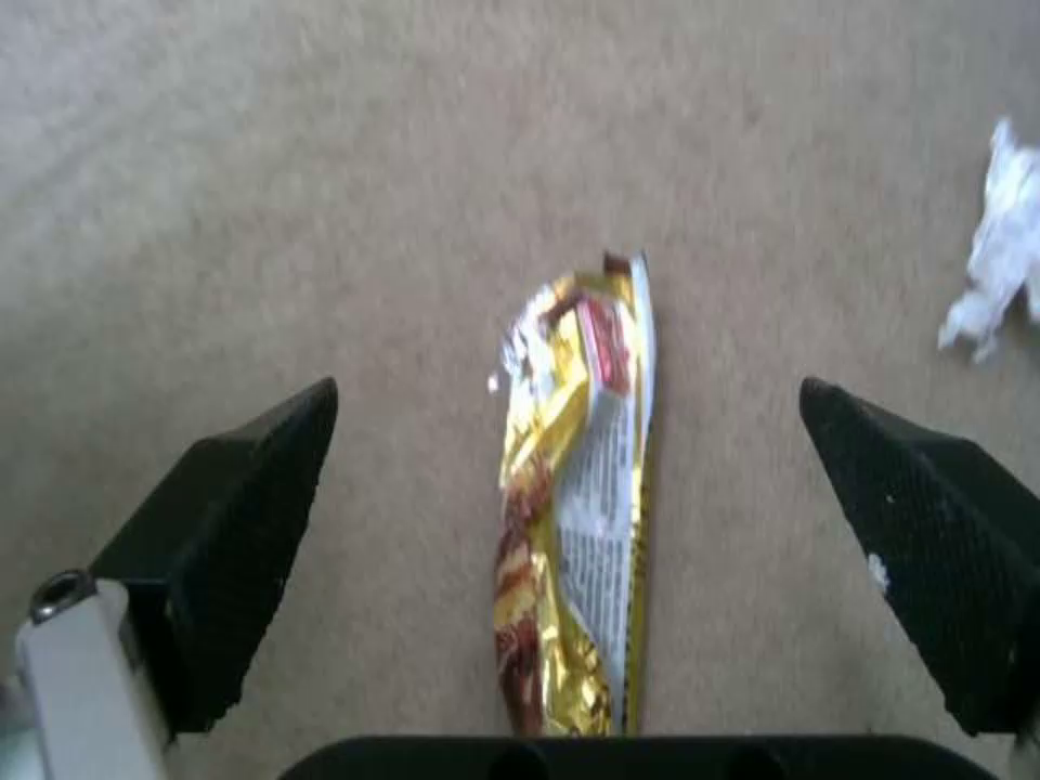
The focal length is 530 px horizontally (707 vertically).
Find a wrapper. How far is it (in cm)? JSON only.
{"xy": [575, 489], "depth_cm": 20.1}
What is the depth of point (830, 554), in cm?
20.3
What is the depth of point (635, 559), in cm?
19.4
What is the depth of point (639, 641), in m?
0.192
